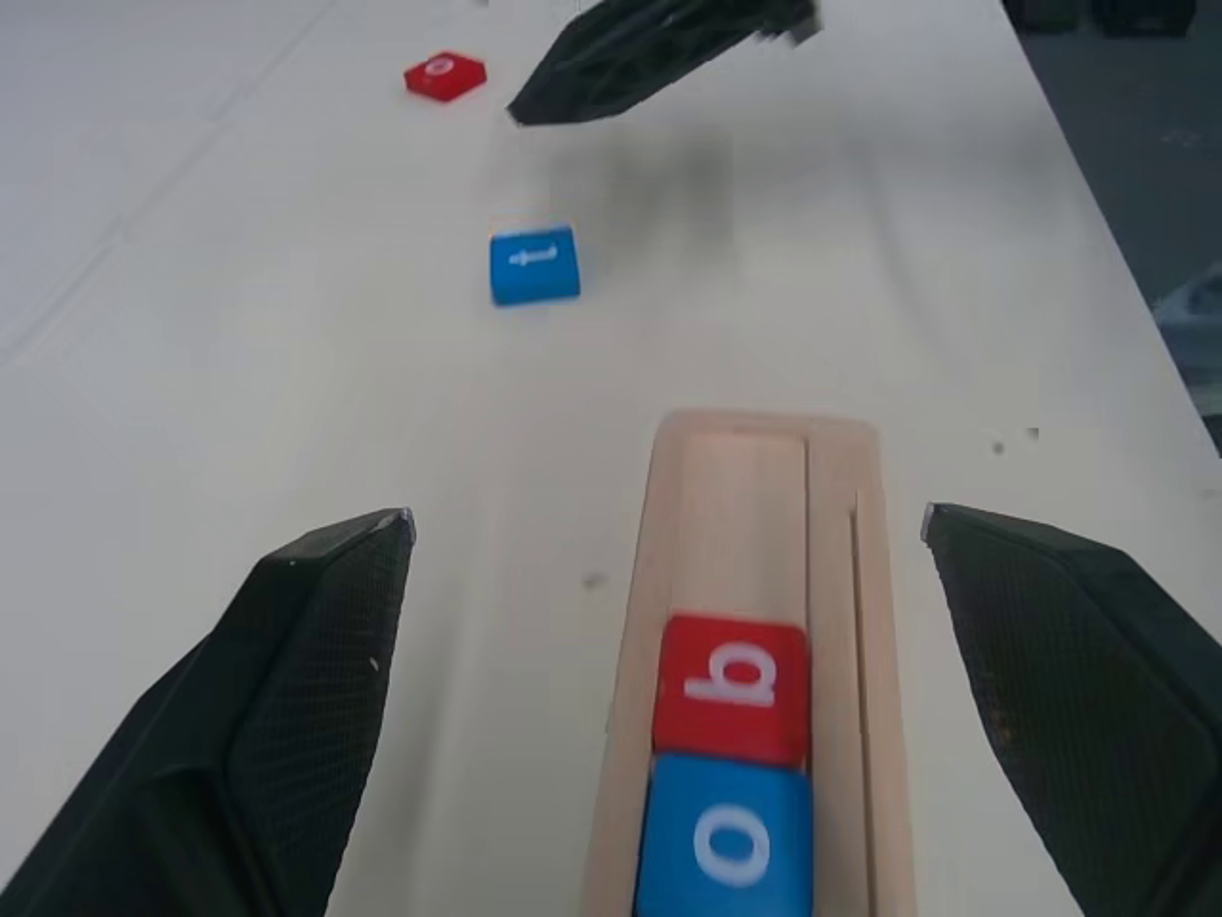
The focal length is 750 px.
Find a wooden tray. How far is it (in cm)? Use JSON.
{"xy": [760, 520], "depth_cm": 17.7}
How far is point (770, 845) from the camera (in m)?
0.126
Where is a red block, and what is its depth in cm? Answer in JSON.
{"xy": [736, 677], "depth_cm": 14.8}
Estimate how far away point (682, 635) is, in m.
0.154
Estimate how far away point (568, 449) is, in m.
0.198
